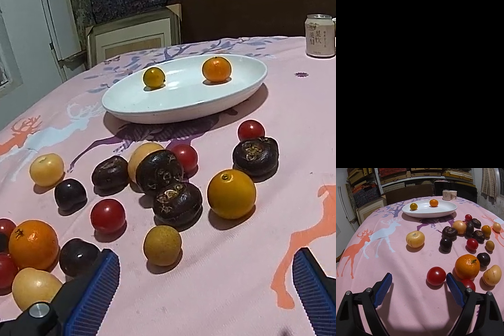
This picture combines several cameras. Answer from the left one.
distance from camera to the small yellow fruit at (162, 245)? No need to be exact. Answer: around 19 centimeters
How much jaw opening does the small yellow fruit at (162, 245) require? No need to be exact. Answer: around 3 centimeters
